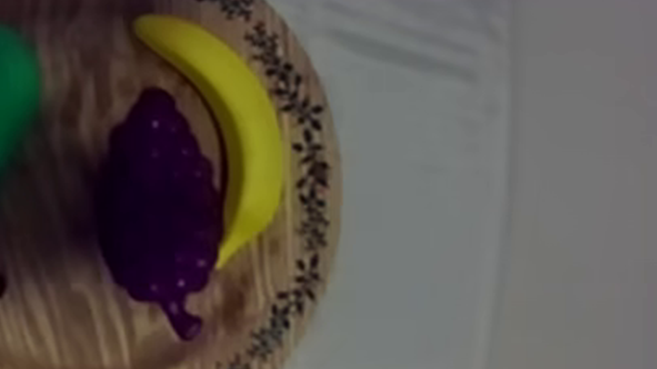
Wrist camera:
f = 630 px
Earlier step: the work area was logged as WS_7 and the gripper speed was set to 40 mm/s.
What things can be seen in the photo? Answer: There is a toy banana, a bunch of toy grapes, part of a green object and a round wooden board with a leafy border, on a pale surface.
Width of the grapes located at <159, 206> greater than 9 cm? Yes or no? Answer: No.
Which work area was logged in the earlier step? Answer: The work area was logged as WS_7.
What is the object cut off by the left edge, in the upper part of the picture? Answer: It is a smooth, rounded green object, but too little of it shows to say what it is.
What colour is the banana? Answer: Bright yellow
